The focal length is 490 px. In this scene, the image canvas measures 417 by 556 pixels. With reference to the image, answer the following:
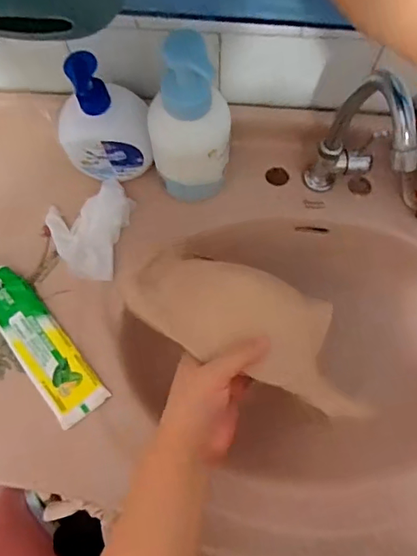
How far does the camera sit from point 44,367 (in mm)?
503

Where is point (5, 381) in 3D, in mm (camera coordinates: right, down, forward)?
(-216, 110, 514)

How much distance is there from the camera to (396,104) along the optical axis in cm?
37.3

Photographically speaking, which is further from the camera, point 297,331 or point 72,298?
point 72,298

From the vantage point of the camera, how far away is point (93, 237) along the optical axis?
0.531 metres

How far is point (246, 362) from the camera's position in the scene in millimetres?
390

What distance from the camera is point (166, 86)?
0.434 meters

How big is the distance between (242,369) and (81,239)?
24.5cm

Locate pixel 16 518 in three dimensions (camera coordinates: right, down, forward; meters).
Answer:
(-0.355, 0.443, 0.884)

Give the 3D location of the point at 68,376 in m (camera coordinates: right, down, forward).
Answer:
(-0.145, 0.102, 0.503)

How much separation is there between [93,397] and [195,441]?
172 millimetres

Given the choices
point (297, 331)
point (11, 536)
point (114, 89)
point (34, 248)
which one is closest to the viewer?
point (297, 331)

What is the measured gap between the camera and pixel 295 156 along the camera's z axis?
58.4 cm

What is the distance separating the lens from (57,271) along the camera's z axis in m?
0.536

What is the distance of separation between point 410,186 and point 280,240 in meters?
0.158

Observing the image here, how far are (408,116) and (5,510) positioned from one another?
0.880 meters

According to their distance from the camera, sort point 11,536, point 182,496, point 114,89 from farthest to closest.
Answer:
point 11,536 → point 114,89 → point 182,496

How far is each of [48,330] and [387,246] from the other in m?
0.386

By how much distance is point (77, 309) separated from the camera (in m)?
0.523

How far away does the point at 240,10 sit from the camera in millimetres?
292

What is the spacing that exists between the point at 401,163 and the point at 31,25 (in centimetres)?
27.7

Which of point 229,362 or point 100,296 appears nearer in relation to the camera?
point 229,362

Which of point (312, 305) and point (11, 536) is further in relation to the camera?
point (11, 536)
